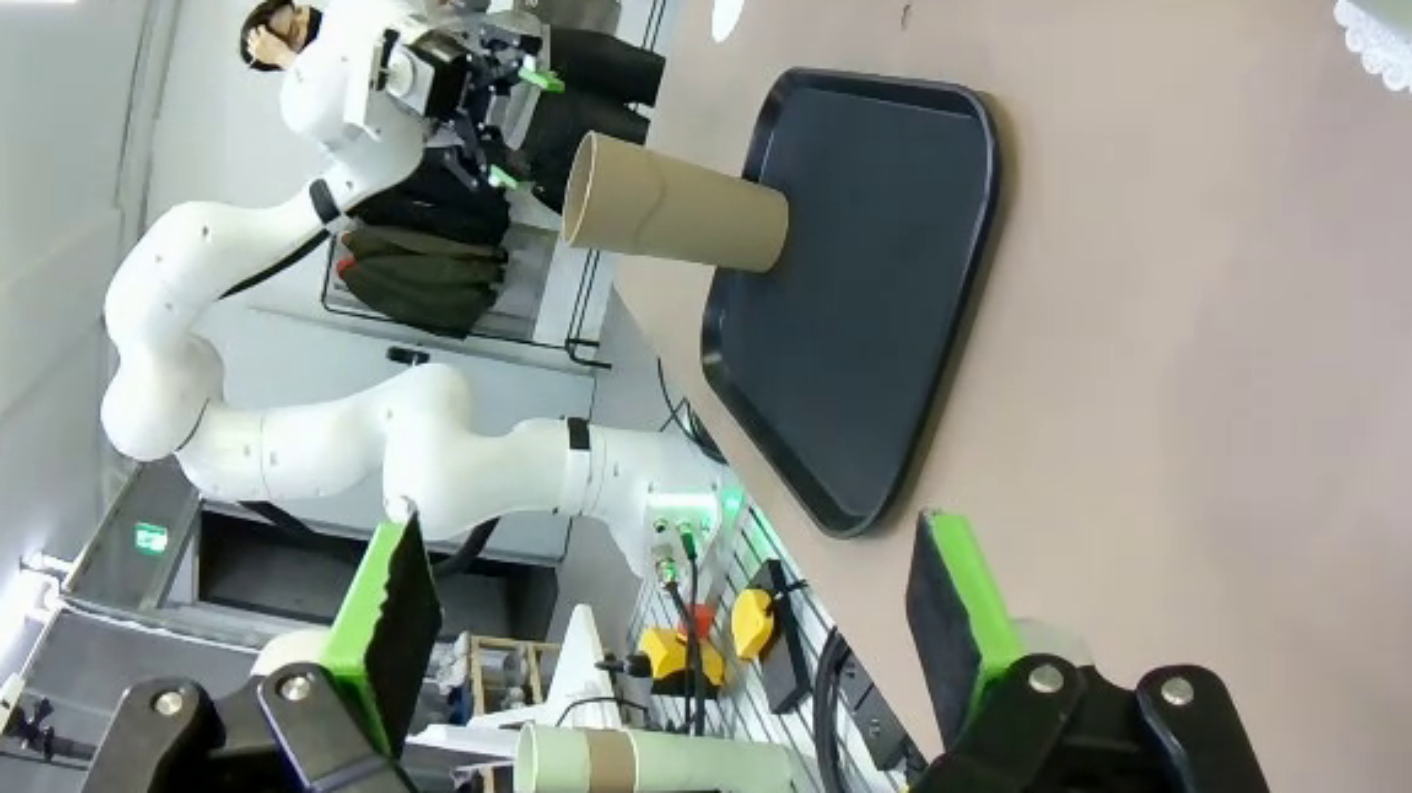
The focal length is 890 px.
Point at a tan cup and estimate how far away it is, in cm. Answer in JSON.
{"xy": [639, 200], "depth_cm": 61.6}
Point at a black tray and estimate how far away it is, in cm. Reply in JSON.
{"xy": [826, 347], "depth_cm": 57.2}
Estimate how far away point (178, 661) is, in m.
3.09
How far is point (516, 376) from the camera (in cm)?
455.8
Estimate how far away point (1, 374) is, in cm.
270.5
